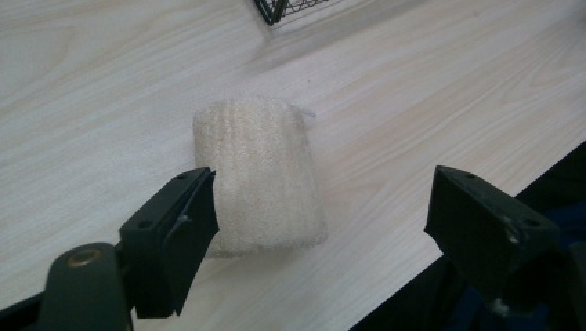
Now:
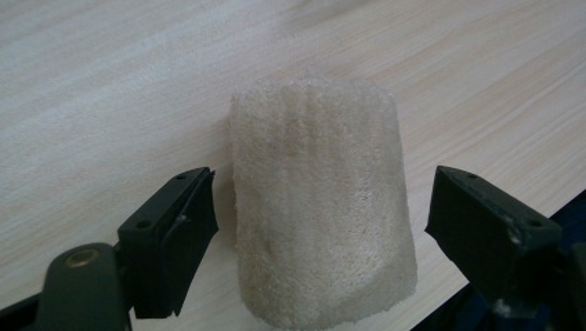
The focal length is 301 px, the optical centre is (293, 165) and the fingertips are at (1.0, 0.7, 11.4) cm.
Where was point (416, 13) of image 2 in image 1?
[339, 60]
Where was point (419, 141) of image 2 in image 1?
[354, 151]
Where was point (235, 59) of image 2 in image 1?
[205, 98]
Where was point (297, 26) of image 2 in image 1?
[249, 75]
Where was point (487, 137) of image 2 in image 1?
[415, 147]
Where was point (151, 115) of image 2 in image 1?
[144, 137]
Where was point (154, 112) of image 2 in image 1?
[146, 135]
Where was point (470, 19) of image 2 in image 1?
[384, 62]
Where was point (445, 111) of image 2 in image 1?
[373, 128]
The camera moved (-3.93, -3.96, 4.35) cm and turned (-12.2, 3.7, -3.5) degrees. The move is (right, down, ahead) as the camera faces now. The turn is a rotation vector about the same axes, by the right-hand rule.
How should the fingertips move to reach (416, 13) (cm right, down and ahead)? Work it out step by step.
In image 1: (339, 60)
Lens distortion: small
Corrected for the turn = (339, 60) rotated by (12.2, -3.7, 3.5) degrees = (332, -15)
Shift in x = 332 - 416 = -84 px
Pixels from centre = 332 - 293 = 39 px
Depth = (focal length * move right - pixels from centre * move ahead) / shift = (301 * (-3.93) - 39 * 4.35) / (-84) = (-1182.93 - 169.65) / (-84) = -1352.58 / (-84) = 16.1 cm
Right of the camera ≈ 6.7 cm
Down from the camera ≈ -8.3 cm
Offset = (right, down, depth) - fingertips = (6.7, -8.3, 16.1) - (1.0, 0.7, 11.4) = (5.7, -9.0, 4.7) cm
Between the fingers? no
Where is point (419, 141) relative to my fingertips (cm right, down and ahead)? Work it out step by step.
In image 1: (354, 151)
Lens distortion: small
Corrected for the turn = (354, 151) rotated by (12.2, -3.7, 3.5) degrees = (338, 89)
Shift in x = 338 - 419 = -81 px
Pixels from centre = 338 - 293 = 45 px
Depth = (focal length * move right - pixels from centre * move ahead) / shift = (301 * (-3.93) - 45 * 4.35) / (-81) = (-1182.93 - 195.75) / (-81) = -1378.68 / (-81) = 17.0 cm
Right of the camera = (x - centre x) * depth / focal length = (419 - 293) * 17.0 / 301 = 7.1 cm
Down from the camera = (y - centre y) * depth / focal length = (141 - 165) * 17.0 / 301 = -1.4 cm
Offset = (right, down, depth) - fingertips = (7.1, -1.4, 17.0) - (1.0, 0.7, 11.4) = (6.1, -2.1, 5.6) cm
Between the fingers? no
